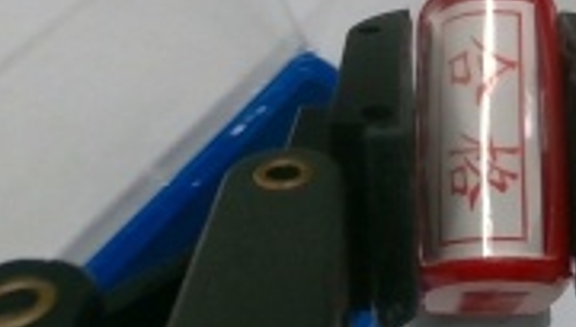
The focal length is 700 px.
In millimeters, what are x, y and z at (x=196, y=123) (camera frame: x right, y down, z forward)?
(-31, -15, 263)

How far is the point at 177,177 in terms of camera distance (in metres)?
0.231

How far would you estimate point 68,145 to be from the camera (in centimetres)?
26.3

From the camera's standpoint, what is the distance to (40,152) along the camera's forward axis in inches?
10.34

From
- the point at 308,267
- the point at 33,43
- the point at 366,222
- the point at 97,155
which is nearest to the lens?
the point at 308,267

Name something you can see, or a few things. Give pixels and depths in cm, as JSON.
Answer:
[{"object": "red stamp", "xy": [488, 145], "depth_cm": 9.5}, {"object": "lid", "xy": [30, 75], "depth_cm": 24.9}]

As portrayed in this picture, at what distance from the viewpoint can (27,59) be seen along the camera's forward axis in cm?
24.3

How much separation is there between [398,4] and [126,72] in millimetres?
107

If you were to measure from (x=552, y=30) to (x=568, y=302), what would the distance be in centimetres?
13.3

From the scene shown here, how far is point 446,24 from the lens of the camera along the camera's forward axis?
10.4 centimetres

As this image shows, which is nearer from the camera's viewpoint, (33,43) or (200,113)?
(33,43)

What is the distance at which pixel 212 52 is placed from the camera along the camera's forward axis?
0.276 meters

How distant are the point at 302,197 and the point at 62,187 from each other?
7.65 inches

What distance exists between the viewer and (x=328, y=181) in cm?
7.9

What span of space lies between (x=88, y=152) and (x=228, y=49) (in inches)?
2.48

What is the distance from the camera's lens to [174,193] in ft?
0.753

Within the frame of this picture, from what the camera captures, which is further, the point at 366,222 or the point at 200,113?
the point at 200,113

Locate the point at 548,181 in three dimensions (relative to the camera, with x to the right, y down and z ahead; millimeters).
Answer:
(37, 3, 94)
